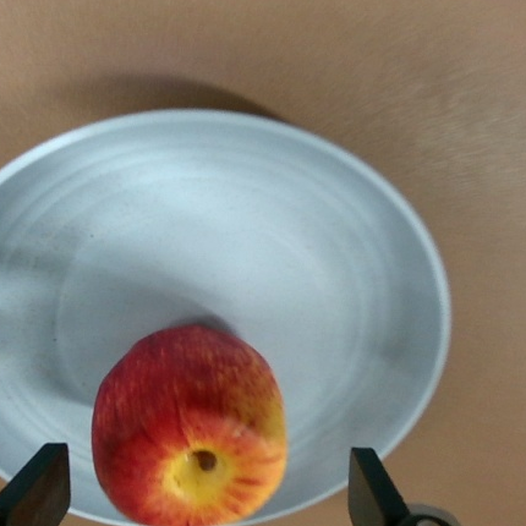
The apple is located 2.2cm from the end effector's fingertips.
